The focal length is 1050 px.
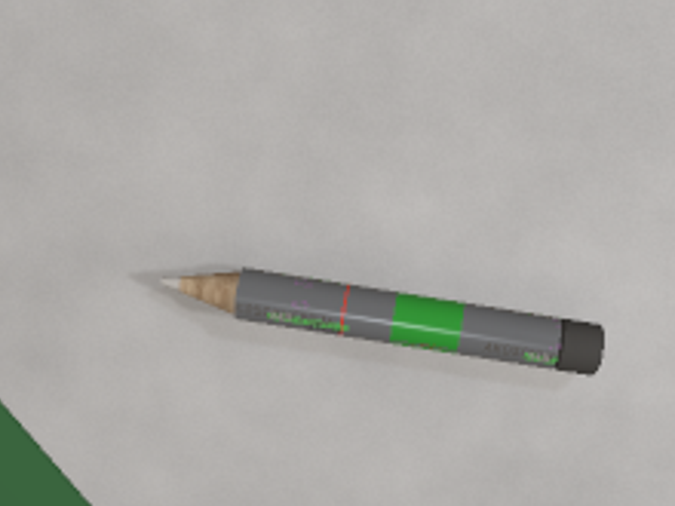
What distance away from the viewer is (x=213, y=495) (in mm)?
295

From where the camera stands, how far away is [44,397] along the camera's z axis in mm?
291

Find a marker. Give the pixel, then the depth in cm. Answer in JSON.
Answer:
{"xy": [400, 317], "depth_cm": 25.7}

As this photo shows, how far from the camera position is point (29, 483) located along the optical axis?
302mm

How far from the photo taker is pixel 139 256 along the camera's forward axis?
274 millimetres

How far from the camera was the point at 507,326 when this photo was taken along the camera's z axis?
25.5 cm

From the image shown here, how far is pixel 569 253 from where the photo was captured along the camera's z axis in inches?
10.21
